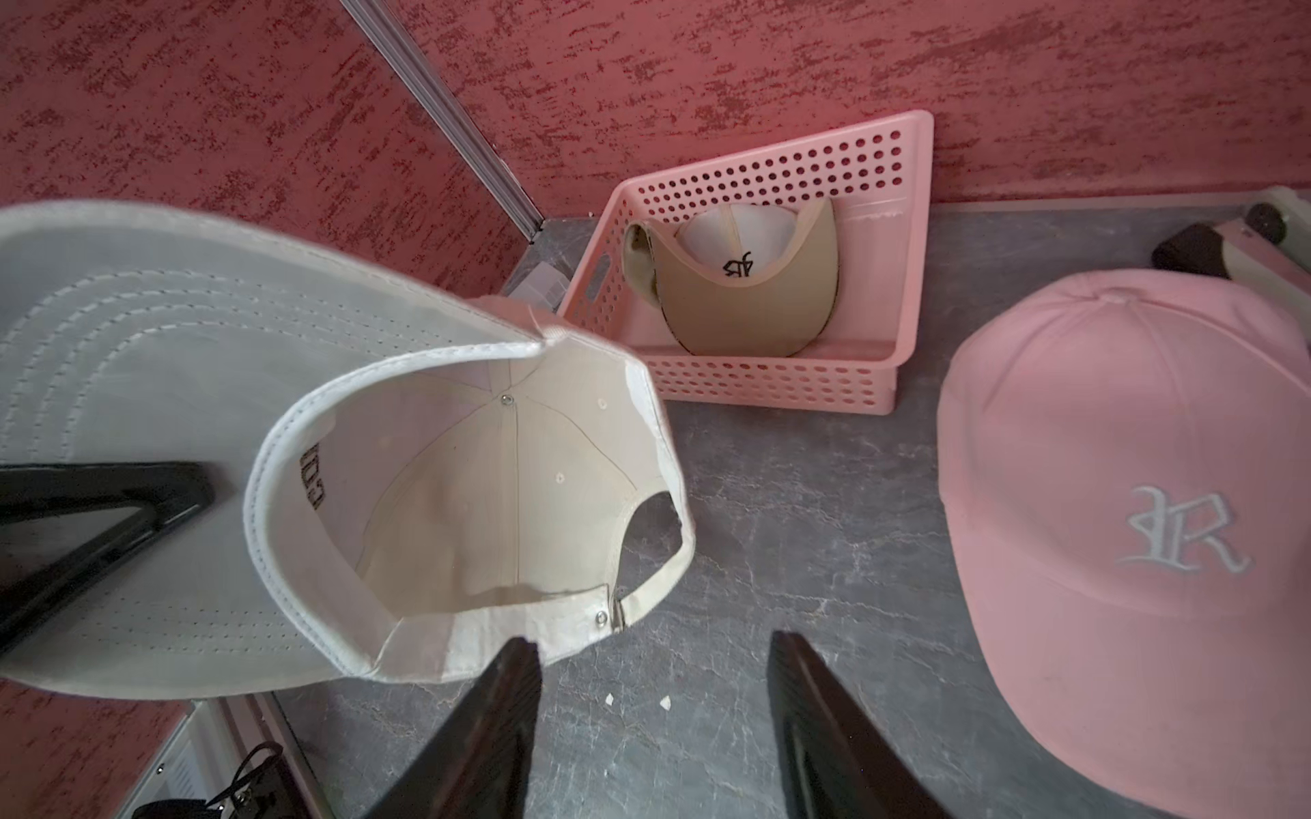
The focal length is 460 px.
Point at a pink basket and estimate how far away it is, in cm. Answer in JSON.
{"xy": [867, 163], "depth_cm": 44.8}
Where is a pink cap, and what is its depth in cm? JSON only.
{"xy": [1126, 405], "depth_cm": 22.2}
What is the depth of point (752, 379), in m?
0.383
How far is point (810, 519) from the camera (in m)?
0.360
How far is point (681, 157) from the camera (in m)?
0.582
